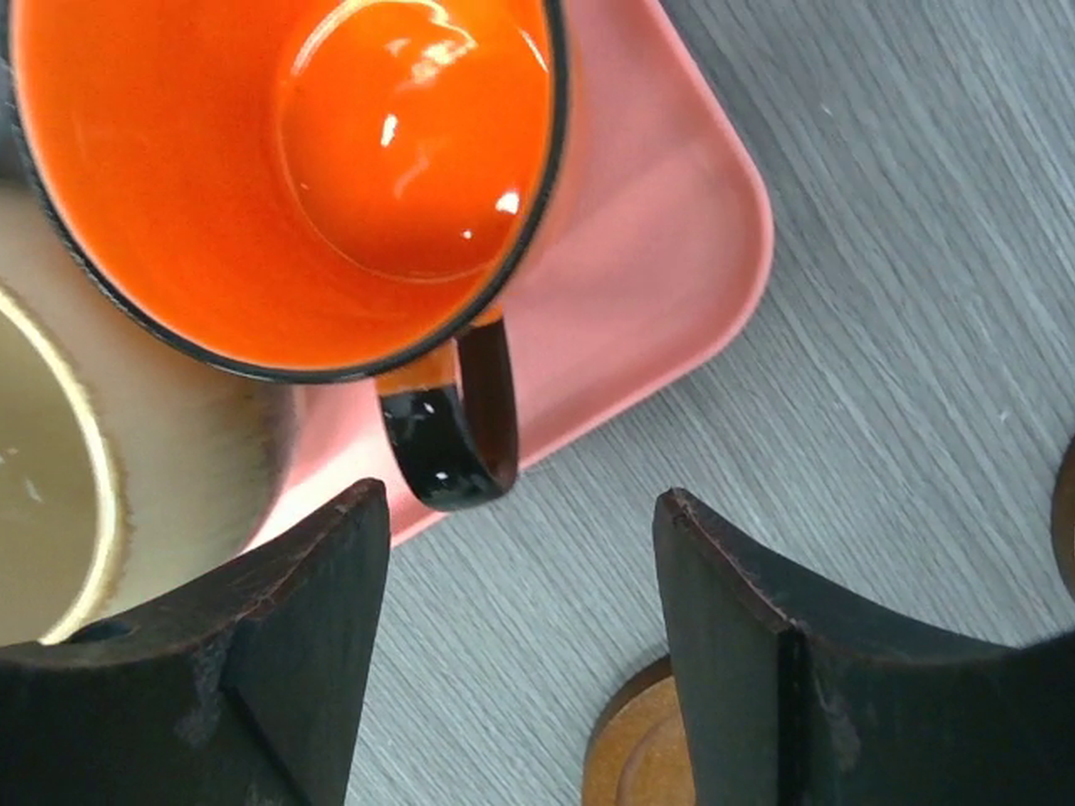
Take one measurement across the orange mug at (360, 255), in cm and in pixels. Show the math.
Physical size ≈ 7.3 cm
Edges: (76, 255), (529, 255)
Apparent size = 529 - 76 = 453 px
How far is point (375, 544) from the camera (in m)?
0.14
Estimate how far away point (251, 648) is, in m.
0.08
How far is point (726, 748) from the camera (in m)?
0.09
